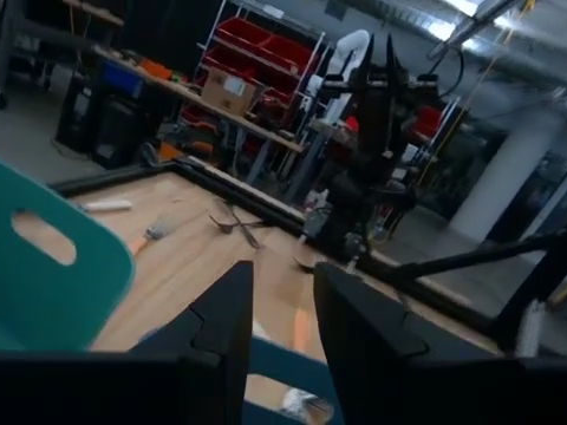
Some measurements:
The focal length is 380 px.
Now find how far the point at column 239, row 84 is from the point at column 435, row 208.
A. 25.4ft
B. 11.8ft
C. 5.4ft
=> B
In this picture, how far from the camera is the point at column 239, row 84?
A. 19.2ft
B. 9.2ft
C. 4.5ft
=> B
depth of the point at column 188, row 51
A. 9.0ft
B. 14.3ft
=> B
Depth-wise, which is further back, the point at column 435, row 208 or the point at column 200, row 216?
A. the point at column 200, row 216
B. the point at column 435, row 208
=> B
is the point at column 379, row 371 further away than 0.14ft from cam
A. No
B. Yes
=> B
